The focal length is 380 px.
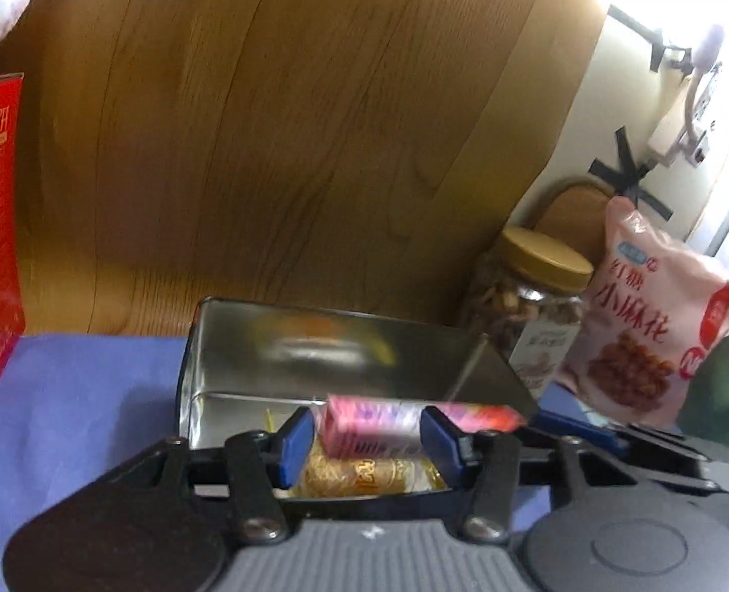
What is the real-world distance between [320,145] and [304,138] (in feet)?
0.041

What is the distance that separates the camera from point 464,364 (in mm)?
279

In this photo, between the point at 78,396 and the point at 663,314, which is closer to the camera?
the point at 78,396

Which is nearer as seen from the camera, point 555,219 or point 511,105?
point 511,105

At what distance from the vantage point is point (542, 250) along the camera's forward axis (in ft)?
0.955

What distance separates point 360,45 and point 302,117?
64 mm

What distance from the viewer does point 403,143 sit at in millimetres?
264

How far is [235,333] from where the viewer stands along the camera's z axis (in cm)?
21.4

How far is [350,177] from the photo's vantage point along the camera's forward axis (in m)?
0.272

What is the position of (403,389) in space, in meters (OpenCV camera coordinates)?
(0.028, 0.068, 0.267)

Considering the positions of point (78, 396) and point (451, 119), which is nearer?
point (78, 396)

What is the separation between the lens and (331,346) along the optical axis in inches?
9.41

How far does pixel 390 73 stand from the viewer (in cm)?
22.7

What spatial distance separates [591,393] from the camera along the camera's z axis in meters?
0.373

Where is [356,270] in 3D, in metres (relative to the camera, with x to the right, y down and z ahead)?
(-0.007, -0.022, 0.326)

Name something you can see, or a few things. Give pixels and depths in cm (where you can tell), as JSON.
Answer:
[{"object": "long pink candy box", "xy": [373, 425]}, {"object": "golden snack packet", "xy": [363, 473], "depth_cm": 13.6}, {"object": "blue cloth", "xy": [85, 410], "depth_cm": 18.3}, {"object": "open metal tin", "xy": [313, 354], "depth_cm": 23.6}]

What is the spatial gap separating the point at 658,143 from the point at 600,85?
10.7 cm

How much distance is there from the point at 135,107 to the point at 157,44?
46mm
